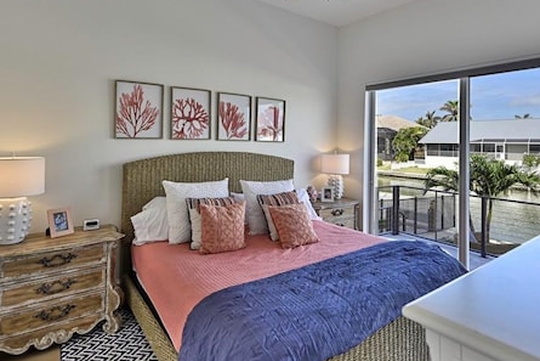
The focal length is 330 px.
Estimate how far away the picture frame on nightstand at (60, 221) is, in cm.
248.6
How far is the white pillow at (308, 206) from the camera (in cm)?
339.8
